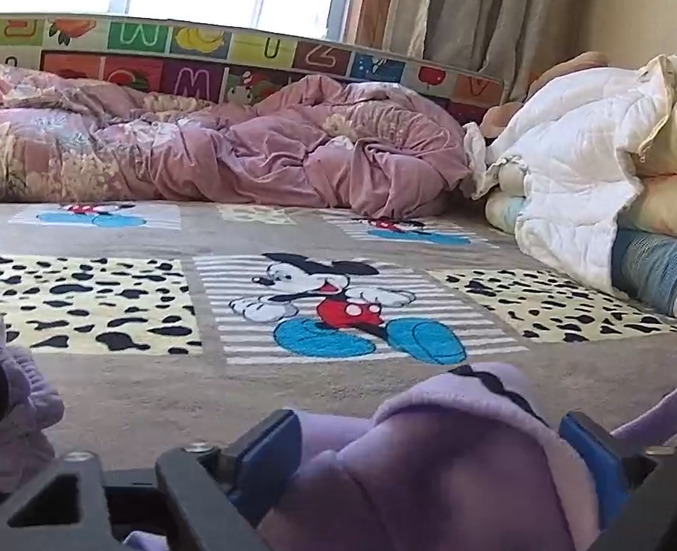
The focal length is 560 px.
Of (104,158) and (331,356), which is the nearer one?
(331,356)

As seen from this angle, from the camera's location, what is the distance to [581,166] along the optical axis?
0.922 metres

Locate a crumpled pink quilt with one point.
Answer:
[168, 141]

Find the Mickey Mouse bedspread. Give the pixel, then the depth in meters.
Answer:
(324, 298), 0.639 meters

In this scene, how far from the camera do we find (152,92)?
1.410m

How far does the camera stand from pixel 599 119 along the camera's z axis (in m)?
0.880

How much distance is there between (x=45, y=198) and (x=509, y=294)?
2.979 feet

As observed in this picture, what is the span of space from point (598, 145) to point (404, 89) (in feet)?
2.167

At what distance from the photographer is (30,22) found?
1208 mm

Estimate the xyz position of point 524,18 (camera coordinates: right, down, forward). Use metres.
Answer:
(0.584, -0.859, 1.626)

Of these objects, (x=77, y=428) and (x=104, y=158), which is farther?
(x=104, y=158)

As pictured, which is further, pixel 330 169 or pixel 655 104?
pixel 330 169

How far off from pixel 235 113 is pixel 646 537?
1445mm

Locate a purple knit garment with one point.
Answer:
(451, 469)

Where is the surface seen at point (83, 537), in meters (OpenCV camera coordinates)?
(-0.039, 0.037, 0.070)

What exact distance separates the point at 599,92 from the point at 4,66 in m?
1.395

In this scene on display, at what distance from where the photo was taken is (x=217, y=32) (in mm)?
1388

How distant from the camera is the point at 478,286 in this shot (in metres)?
0.762

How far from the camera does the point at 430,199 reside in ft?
4.134

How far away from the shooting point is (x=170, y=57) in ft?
4.526
